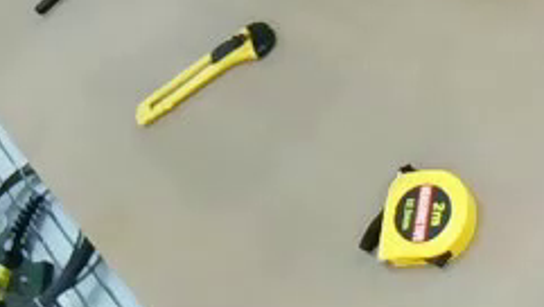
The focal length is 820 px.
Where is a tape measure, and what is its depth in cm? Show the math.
Position in the image: (423, 224)
Opposite edges: (402, 266), (451, 174)
Size in the image = sqrt((451 - 402)^2 + (266 - 174)^2) = 104 px
Actual size: about 6.4 cm
Depth = focal length * actual size / size in the image = 820 * 6.4 / 104 = 50.5 cm
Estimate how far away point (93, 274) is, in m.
0.866
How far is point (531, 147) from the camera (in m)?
0.509
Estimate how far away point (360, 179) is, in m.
0.567
